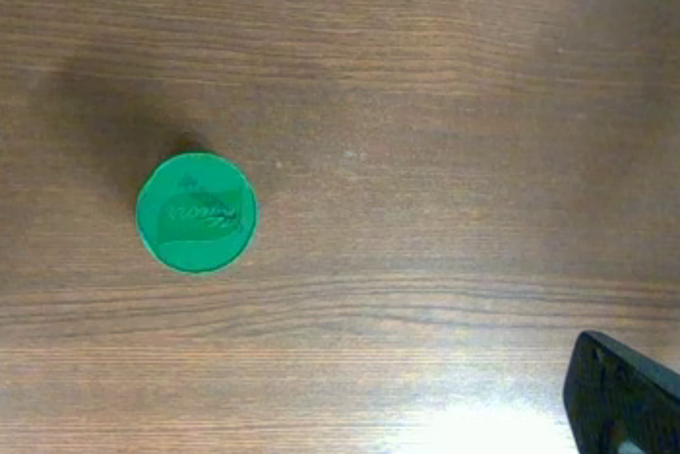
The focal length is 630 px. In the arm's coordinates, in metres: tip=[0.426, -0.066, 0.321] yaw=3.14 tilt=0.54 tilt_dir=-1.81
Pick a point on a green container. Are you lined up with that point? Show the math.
Green container: pixel (196, 208)
Going straight down, the gripper lands at: (195, 240)
Error right in the image ~ 0.000 m
Error up in the image ~ 0.018 m
Image right, in the arm's axes = (cos(yaw), sin(yaw)) = (cos(3.14), sin(3.14)) = (-1.000, 0.002)
Image up, in the arm's axes = (-sin(yaw), cos(yaw)) = (-0.002, -1.000)
Move = error right * image right + error up * image up = 0.000 * (-1.000, 0.002) + 0.018 * (-0.002, -1.000) = (0.000, -0.018) m
Target = tip + move = (0.426, -0.066) + (0.000, -0.018) = (0.426, -0.084) m
Distance to move = sqrt(0.000**2 + (-0.018)**2) = 0.018 m
Lined up (within 0.02 m)? 0.018 < 0.02, so yes
